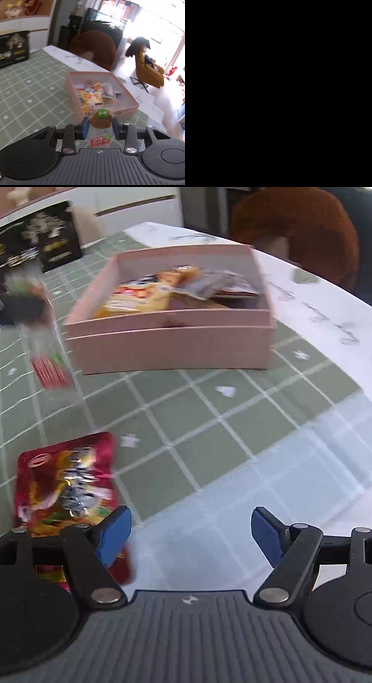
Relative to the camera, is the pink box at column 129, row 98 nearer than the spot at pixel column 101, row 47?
yes
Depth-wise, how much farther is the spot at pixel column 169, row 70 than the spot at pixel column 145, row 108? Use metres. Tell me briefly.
3.084 m.
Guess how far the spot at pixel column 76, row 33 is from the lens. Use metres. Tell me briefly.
Somewhere near 2.085 m.
